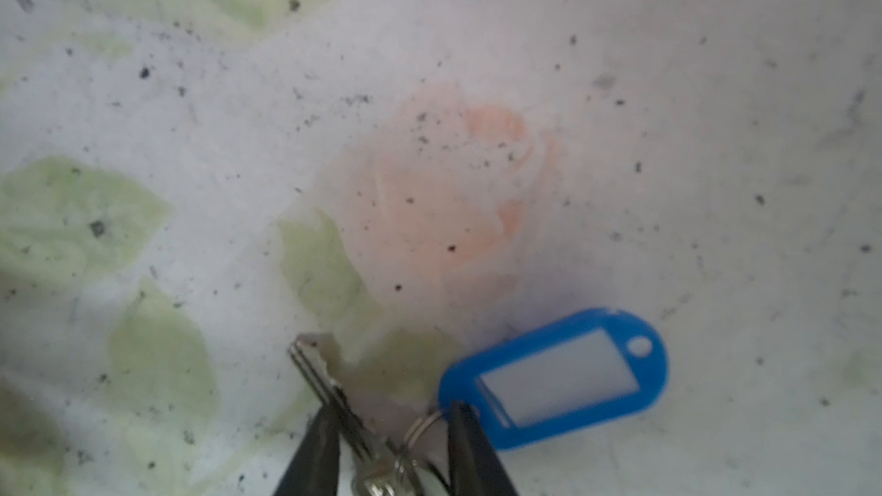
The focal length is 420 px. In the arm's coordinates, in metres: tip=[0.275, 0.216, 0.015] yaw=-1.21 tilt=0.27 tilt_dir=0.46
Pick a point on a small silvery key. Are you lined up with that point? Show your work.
Small silvery key: at (321, 375)
Going straight down, the gripper lands at: (388, 410)
Error right in the image: about -0.015 m
Error up in the image: about 0.009 m
Image right, in the arm's axes = (cos(yaw), sin(yaw)) = (cos(-1.21), sin(-1.21)) = (0.353, -0.936)
Image up, in the arm's axes = (-sin(yaw), cos(yaw)) = (0.936, 0.353)
Move = error right * image right + error up * image up = -0.015 * (0.353, -0.936) + 0.009 * (0.936, 0.353) = (0.003, 0.017) m
Goal = tip + move = (0.275, 0.216) + (0.003, 0.017) = (0.278, 0.233) m
Length of the move = sqrt(0.003^2 + 0.017^2) = 0.017 m
Lined up (within 0.02 m)? 0.017 < 0.02, so yes
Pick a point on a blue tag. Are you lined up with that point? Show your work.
Blue tag: at (563, 378)
Going straight down, the gripper lands at: (388, 410)
Error right in the image: about 0.041 m
Error up in the image: about 0.008 m
Image right, in the arm's axes = (cos(yaw), sin(yaw)) = (cos(-1.21), sin(-1.21)) = (0.353, -0.936)
Image up, in the arm's axes = (-sin(yaw), cos(yaw)) = (0.936, 0.353)
Move = error right * image right + error up * image up = 0.041 * (0.353, -0.936) + 0.008 * (0.936, 0.353) = (0.022, -0.036) m
Goal = tip + move = (0.275, 0.216) + (0.022, -0.036) = (0.297, 0.180) m
Length of the move = sqrt(0.022^2 + (-0.036)^2) = 0.042 m
Lined up (within 0.02 m)? 0.042 >= 0.02, so no
